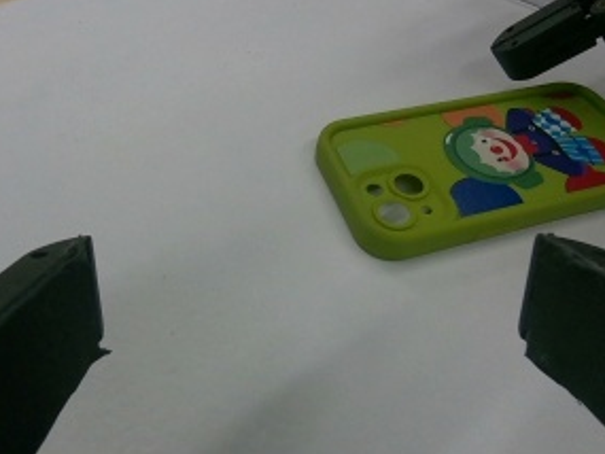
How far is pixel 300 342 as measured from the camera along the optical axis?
0.164 metres

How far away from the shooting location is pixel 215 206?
0.201 meters

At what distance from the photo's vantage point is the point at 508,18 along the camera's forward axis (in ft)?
1.080

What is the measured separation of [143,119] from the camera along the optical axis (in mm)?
235

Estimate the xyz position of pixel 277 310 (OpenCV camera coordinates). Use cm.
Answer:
(-1.0, 3.1, 17.2)

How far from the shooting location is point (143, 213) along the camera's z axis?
0.642ft

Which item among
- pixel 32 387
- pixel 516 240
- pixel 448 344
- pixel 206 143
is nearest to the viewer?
pixel 32 387

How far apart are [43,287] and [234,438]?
93 millimetres

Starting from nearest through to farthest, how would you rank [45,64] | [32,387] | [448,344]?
[32,387]
[448,344]
[45,64]

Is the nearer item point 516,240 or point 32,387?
point 32,387

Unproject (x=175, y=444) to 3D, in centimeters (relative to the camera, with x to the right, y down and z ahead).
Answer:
(-3.9, 6.7, 13.9)

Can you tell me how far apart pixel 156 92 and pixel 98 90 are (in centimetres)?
3.2

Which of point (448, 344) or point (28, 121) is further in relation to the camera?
point (28, 121)

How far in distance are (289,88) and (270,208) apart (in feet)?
0.302

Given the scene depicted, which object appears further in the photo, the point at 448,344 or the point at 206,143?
the point at 206,143

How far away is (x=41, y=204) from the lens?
0.195 m

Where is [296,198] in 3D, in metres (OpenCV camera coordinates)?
(-0.003, -0.013, 0.208)

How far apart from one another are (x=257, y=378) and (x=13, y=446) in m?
0.098

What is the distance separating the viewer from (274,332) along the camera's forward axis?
166 mm

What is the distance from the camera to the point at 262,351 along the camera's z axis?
0.529ft

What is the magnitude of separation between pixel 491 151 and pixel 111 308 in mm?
180

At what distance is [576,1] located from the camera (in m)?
0.221

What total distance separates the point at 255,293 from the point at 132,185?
8.0 cm
